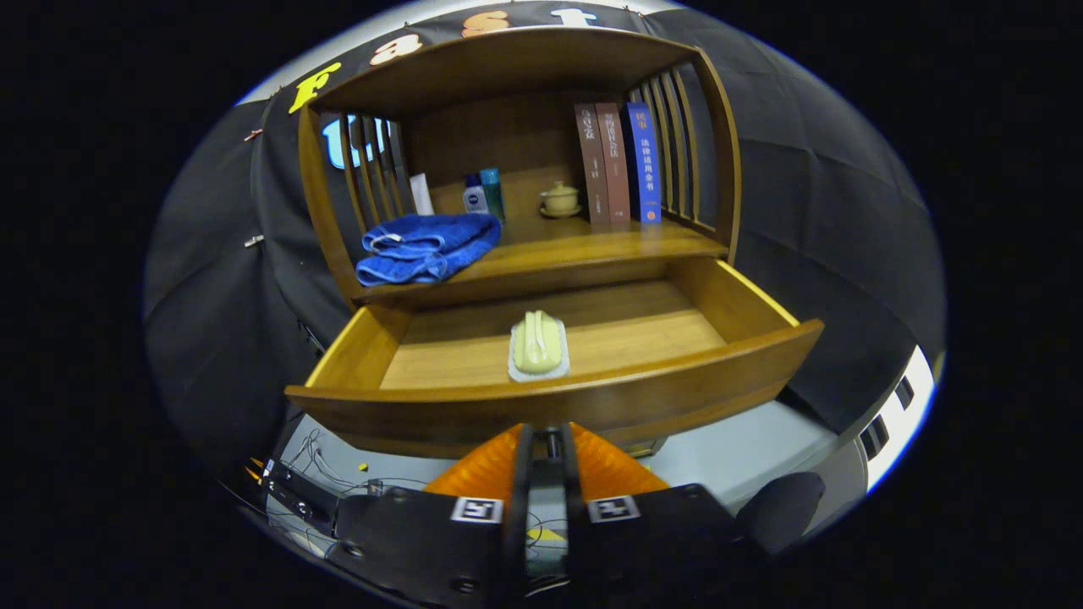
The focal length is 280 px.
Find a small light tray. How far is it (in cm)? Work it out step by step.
Location: (518, 369)
Edges: (510, 348), (566, 341)
Size in pixels = √((566 - 510)² + (348 - 341)²) = 56 px
Physical size ≈ 6.7 cm
Depth = focal length × physical size / size in pixels = 280 × 6.7 / 56 = 33.5 cm
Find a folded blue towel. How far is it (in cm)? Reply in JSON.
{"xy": [426, 245], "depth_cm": 33.0}
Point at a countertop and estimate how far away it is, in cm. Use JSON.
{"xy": [609, 241], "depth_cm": 36.8}
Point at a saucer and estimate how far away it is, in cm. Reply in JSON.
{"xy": [560, 214], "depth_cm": 50.8}
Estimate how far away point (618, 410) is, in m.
0.178
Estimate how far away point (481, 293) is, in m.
0.484
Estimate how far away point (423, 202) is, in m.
0.480
